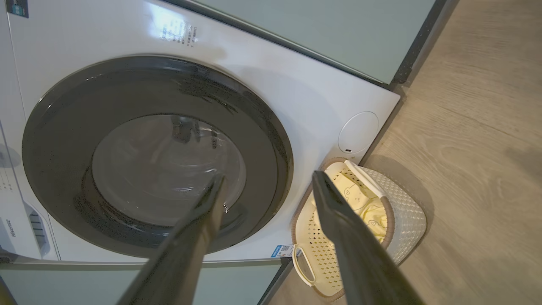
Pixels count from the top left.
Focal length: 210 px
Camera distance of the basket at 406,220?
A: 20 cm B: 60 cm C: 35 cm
C
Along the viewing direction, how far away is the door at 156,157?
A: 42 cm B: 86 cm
A
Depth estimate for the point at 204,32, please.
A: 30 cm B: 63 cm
A
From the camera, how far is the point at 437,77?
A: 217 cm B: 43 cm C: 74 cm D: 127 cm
B
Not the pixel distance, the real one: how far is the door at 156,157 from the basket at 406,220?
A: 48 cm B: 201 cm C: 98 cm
A
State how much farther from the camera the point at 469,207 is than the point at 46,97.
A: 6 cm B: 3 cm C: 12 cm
A
